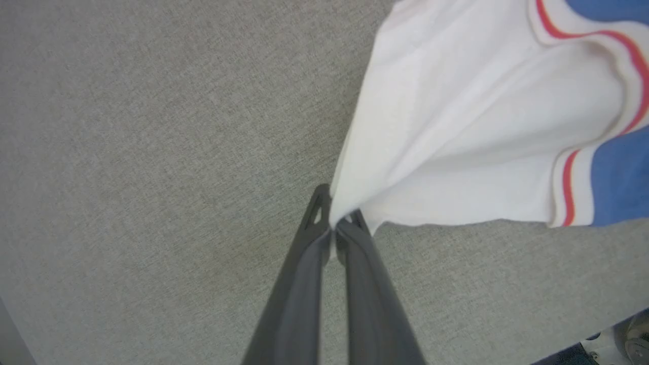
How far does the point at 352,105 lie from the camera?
0.127 m

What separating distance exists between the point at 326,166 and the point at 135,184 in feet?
0.398

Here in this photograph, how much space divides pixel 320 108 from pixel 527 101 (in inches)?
3.95

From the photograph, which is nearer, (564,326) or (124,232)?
(564,326)

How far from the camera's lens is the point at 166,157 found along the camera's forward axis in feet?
0.484

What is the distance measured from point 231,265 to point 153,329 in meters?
0.081

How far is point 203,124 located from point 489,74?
15.1cm

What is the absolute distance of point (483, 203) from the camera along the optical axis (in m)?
0.127

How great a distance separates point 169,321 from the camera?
16.2cm

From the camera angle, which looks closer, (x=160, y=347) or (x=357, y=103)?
(x=357, y=103)

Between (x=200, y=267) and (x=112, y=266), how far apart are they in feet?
0.224

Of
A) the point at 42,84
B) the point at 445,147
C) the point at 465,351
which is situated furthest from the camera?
the point at 42,84

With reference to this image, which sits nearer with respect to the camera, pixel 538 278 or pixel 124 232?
pixel 538 278

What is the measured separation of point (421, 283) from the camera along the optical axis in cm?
13.6

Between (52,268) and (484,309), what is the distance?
29.8 cm

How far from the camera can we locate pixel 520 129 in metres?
0.116

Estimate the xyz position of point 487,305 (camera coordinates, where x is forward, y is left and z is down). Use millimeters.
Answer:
(134, -92, 74)

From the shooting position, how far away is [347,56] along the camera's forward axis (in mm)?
124

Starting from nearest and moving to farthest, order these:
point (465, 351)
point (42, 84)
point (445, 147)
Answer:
1. point (445, 147)
2. point (465, 351)
3. point (42, 84)

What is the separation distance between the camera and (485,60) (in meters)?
0.118

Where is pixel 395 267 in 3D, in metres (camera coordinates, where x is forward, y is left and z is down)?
(0.136, -0.041, 0.052)

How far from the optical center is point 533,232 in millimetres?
124

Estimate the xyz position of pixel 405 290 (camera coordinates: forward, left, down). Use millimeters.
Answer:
(138, -47, 66)
